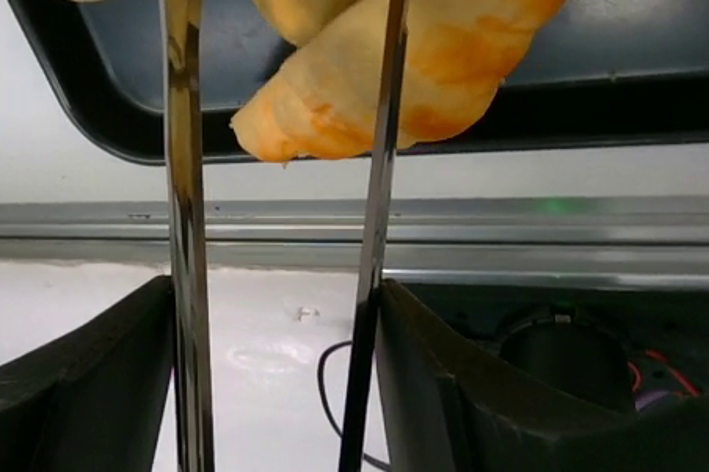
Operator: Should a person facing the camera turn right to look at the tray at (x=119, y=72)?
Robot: yes
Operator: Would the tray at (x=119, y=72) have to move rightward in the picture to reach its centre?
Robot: yes
